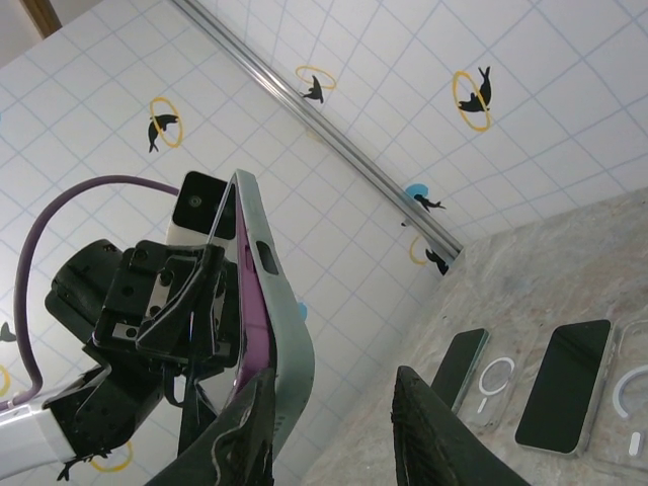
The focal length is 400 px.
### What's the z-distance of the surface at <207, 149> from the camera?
I'd say 84.4 centimeters.

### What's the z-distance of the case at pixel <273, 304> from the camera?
I'd say 11.8 centimeters.

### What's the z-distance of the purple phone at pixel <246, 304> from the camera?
I'd say 11.6 centimeters.

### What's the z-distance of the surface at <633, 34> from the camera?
I'd say 42.4 centimeters.

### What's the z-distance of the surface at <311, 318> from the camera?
I'd say 83.8 centimeters.

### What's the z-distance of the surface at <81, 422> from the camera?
I'd say 30.7 centimeters.

